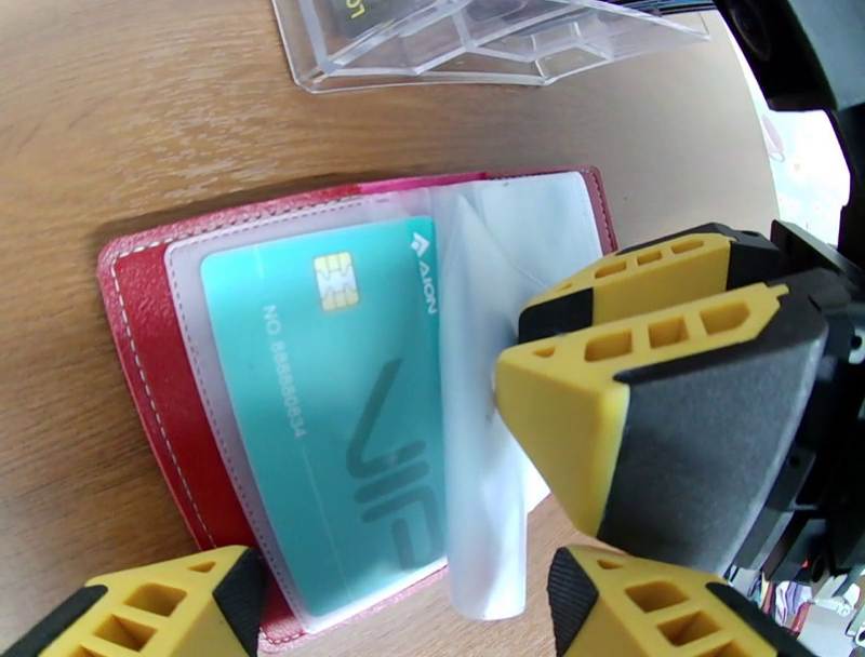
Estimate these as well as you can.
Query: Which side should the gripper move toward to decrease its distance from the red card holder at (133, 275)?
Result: Left
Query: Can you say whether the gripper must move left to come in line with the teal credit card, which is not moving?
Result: Yes
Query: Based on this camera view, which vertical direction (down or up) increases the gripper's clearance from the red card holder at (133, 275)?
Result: Down
